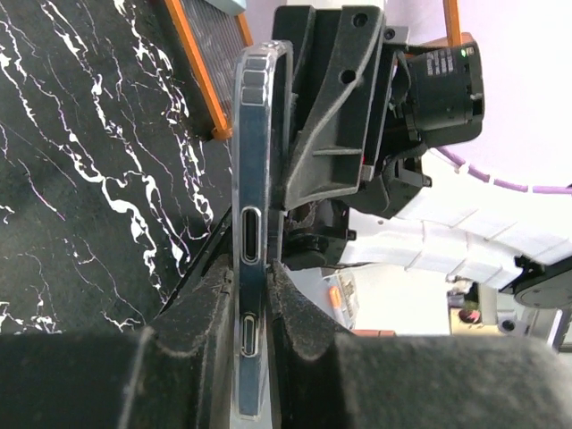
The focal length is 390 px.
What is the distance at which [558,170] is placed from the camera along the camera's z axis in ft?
2.176

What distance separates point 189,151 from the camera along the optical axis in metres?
0.441

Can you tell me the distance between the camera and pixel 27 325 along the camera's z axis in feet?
0.799

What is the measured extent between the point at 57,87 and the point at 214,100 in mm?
201

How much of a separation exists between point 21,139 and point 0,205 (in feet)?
0.163

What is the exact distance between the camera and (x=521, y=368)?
33mm

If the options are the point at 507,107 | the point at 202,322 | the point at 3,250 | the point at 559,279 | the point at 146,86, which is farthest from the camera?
the point at 507,107

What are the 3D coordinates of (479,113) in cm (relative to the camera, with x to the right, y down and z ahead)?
(13.7, -7.2, 28.6)

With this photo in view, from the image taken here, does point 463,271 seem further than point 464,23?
No

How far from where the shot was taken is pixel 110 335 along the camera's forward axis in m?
0.032

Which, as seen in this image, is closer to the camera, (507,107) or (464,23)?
(464,23)

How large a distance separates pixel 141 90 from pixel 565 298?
1.657 ft

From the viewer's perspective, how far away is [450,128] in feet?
1.004

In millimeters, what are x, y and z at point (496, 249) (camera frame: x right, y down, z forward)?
(231, 39, 441)

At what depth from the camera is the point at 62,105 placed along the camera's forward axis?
11.42 inches

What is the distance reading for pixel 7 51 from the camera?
0.253 m

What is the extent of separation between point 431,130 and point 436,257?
0.618ft
